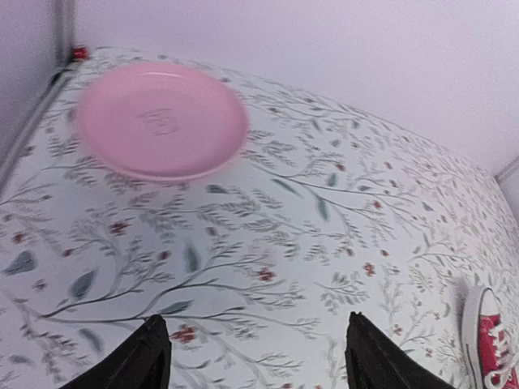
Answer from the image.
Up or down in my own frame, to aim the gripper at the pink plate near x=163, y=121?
up
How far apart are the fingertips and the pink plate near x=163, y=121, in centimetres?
26.8 centimetres
